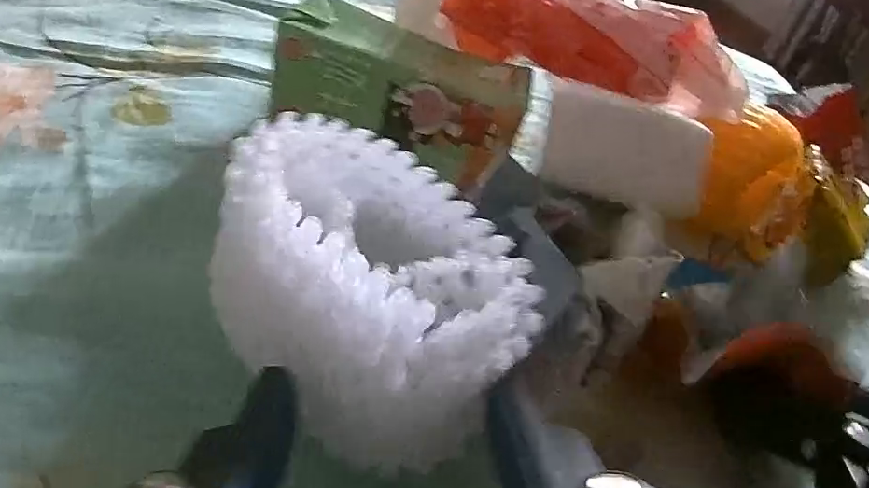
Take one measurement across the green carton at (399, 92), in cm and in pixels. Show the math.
Physical span ≈ 8.2 cm
Edges: (277, 48), (514, 135)
Span in the image = √((514 - 277)² + (135 - 48)²) = 252 px
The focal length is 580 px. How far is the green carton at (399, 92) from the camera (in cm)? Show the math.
Depth = focal length · physical span / span in the image = 580 · 8.2 / 252 = 18.9 cm
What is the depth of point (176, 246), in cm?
16.2
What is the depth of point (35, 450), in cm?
11.1
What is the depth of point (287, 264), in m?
0.099
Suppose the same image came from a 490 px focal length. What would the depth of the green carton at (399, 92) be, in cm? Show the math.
Depth = focal length · physical span / span in the image = 490 · 8.2 / 252 = 15.9 cm
